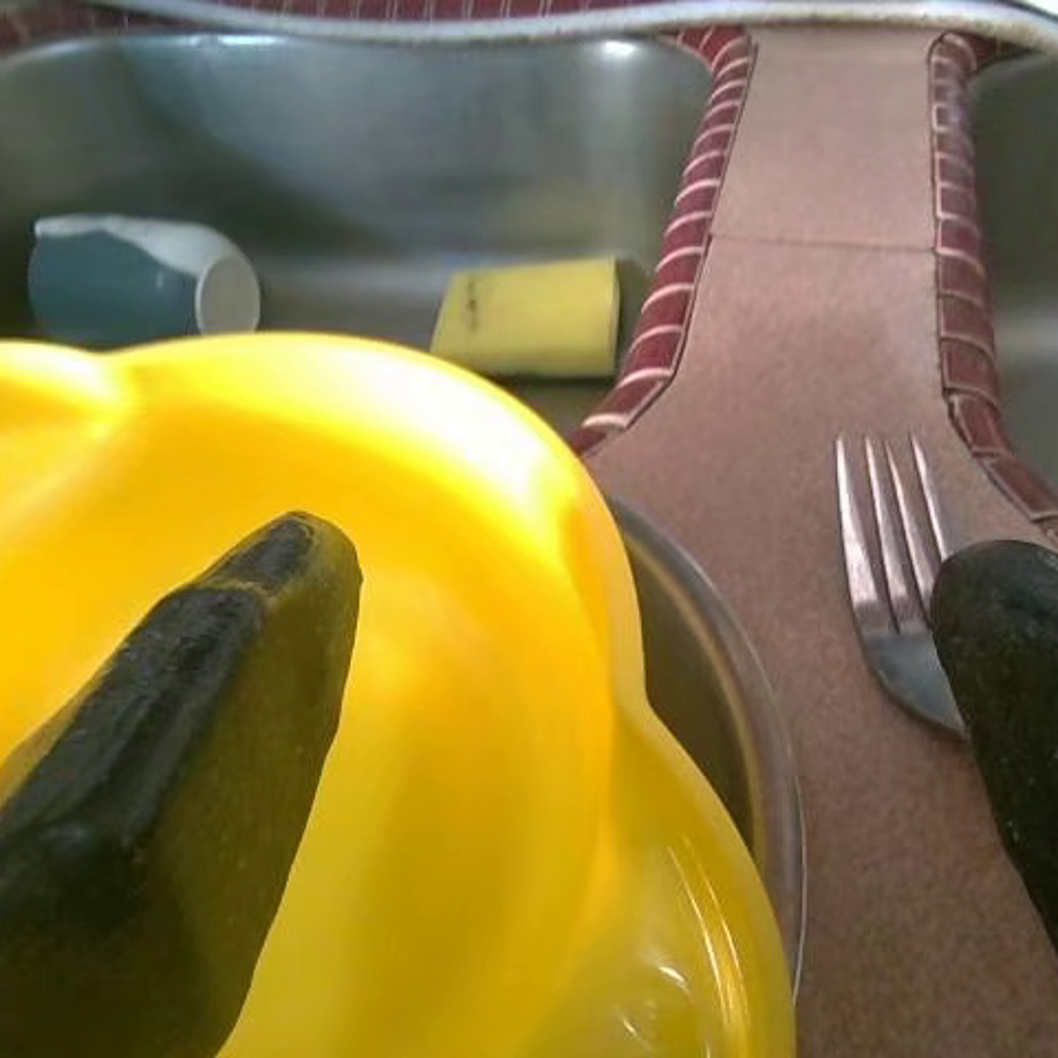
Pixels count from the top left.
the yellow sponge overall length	0.095 m.
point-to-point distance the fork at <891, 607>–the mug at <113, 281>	0.437 m.
